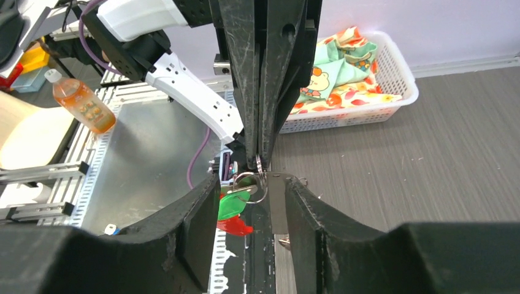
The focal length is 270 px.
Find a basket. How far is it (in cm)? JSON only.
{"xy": [394, 76], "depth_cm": 62.3}
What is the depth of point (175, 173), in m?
0.668
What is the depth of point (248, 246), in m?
0.544
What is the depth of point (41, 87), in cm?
227.1
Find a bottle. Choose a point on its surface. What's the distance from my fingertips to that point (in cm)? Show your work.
Where the fingertips would meet: pixel (251, 182), depth ~ 14.9 cm
Bottle: pixel (75, 96), depth ~ 66.0 cm
Forward = object depth - fingertip depth = 66.0 - 14.9 = 51.1 cm
Right of the fingertips ~ -45.4 cm
Down from the fingertips ~ -15.4 cm
Total distance = sqrt(forward**2 + right**2 + down**2) = sqrt(51.1**2 + (-45.4)**2 + (-15.4)**2) = 70.1 cm
